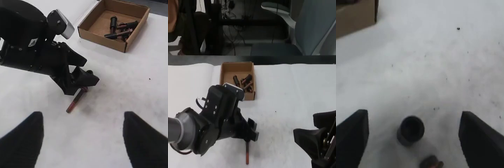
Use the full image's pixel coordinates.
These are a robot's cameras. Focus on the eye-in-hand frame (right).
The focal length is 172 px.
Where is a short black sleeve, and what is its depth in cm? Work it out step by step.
Position in the image: (410, 130)
Endpoints: (401, 122), (419, 140)
Apparent size = sqrt((419 - 401)^2 + (140 - 122)^2) = 25 px
Real size ≈ 1.7 cm
Depth = focal length * real size / apparent size = 172 * 1.7 / 25 = 11.7 cm
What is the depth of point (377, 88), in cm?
16.3
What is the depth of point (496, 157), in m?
0.073
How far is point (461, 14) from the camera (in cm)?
22.5
